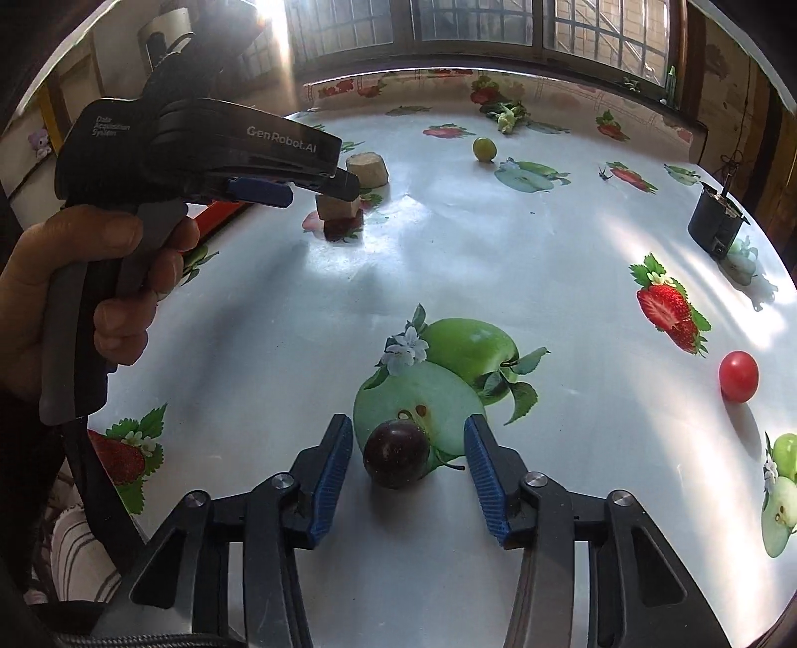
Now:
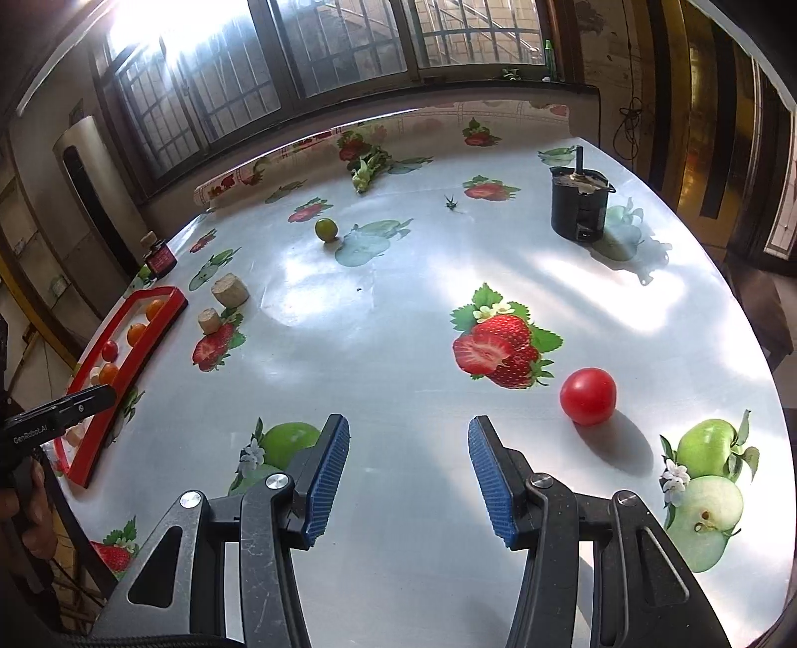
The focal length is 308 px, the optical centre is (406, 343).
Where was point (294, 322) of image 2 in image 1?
[457, 218]
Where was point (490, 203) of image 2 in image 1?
[635, 189]
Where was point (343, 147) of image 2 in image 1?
[477, 90]
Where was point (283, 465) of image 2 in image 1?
[458, 367]
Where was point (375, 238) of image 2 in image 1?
[535, 175]
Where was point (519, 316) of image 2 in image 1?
[680, 293]
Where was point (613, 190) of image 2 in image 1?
[745, 222]
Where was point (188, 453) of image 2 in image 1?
[286, 329]
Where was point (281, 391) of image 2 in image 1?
[451, 281]
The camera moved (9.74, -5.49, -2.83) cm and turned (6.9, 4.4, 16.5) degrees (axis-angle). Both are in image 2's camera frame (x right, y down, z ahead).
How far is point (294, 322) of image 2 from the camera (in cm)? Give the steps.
Match in image 1: (457, 218)
Lens distortion: too large to triangulate
Depth ≈ 25.9 cm
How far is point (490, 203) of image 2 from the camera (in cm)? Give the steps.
Match in image 1: (635, 189)
Lens distortion: too large to triangulate
Depth ≈ 33.1 cm
